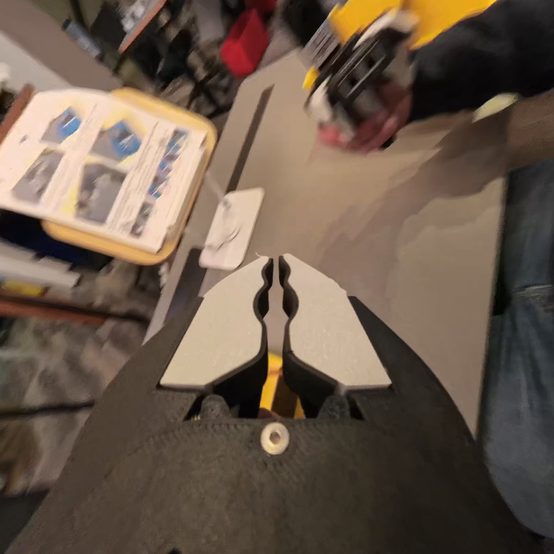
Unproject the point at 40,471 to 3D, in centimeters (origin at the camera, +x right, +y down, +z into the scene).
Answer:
(-230.8, 189.5, 226.6)

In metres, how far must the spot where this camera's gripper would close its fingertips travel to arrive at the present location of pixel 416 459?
0.11

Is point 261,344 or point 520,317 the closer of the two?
point 261,344

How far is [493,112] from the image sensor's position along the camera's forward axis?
0.36 m

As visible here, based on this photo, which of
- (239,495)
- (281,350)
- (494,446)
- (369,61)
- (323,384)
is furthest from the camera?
(281,350)

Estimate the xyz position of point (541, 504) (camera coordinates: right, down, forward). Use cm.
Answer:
(26.2, 22.6, 23.1)

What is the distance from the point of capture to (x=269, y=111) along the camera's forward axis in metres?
0.71

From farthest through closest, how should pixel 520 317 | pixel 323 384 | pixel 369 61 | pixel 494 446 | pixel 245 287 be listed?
pixel 520 317, pixel 494 446, pixel 369 61, pixel 245 287, pixel 323 384

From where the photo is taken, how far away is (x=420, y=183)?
386 mm

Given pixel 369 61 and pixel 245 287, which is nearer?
pixel 245 287

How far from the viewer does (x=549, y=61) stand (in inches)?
10.54

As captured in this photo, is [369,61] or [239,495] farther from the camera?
[369,61]

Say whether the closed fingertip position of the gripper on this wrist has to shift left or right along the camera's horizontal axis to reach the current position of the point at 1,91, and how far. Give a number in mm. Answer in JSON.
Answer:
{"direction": "left", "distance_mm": 1510}

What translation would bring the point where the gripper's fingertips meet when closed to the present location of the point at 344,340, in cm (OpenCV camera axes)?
(2.2, 3.1, -6.7)

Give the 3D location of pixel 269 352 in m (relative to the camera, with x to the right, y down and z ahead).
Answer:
(-0.014, 0.145, 0.446)

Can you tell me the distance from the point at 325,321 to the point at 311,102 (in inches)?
10.68

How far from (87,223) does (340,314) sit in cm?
53.1

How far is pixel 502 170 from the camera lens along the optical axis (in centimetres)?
32.6

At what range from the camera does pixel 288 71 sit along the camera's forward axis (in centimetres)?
72.1

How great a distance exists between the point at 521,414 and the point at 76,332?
3791 mm

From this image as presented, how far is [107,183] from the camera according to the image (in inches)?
17.91

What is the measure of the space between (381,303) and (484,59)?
0.32 meters

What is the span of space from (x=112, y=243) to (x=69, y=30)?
313.5 cm

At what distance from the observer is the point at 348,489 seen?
4.2 centimetres

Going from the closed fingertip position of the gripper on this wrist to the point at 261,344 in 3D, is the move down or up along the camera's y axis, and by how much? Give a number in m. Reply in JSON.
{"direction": "down", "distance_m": 0.032}

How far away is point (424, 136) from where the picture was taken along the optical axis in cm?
40.8

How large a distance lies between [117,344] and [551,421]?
8.809 ft
